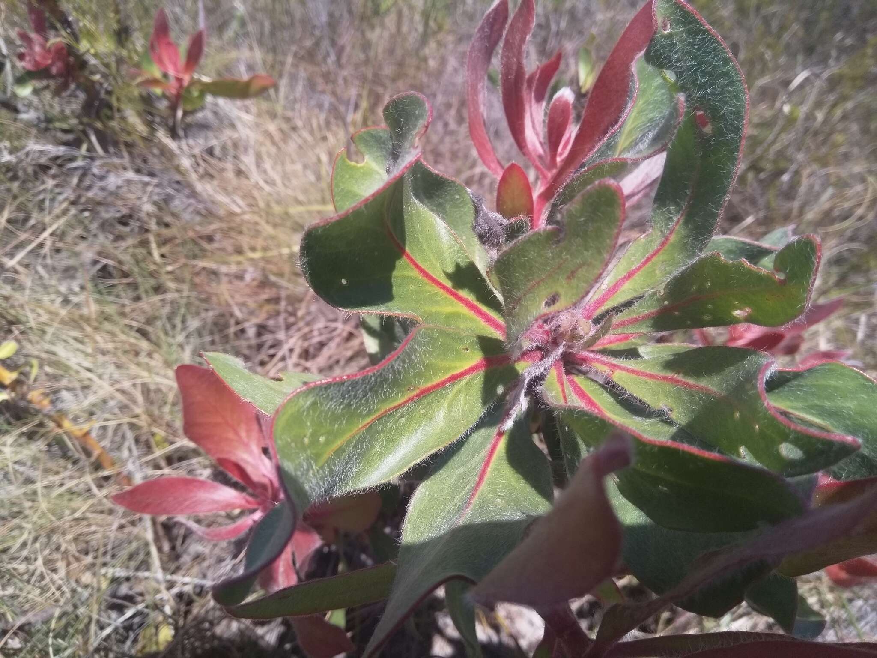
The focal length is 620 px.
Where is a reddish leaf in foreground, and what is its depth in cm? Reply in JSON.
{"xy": [565, 541], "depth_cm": 20.4}
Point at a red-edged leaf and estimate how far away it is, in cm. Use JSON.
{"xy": [729, 405], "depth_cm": 29.1}
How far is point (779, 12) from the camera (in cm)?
103.5
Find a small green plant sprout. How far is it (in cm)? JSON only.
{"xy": [183, 74], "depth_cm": 71.7}
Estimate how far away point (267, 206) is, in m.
0.761
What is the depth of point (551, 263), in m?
0.279
